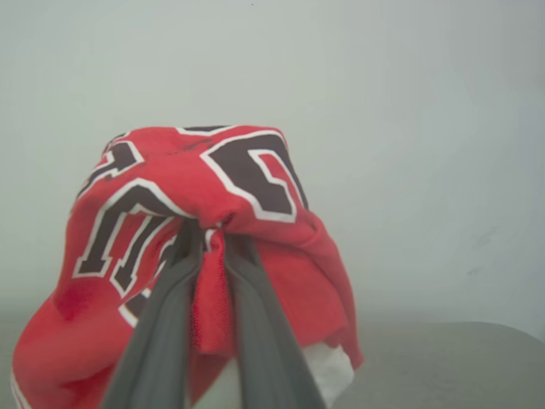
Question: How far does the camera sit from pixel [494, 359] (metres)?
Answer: 0.50 metres

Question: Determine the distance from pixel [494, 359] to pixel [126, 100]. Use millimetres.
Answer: 713 millimetres

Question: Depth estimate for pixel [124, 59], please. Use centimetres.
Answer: 41 centimetres

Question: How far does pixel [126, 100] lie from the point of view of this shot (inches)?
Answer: 17 inches

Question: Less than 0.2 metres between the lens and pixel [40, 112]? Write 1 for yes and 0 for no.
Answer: 0

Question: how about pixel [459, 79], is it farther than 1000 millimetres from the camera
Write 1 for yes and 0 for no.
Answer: 0

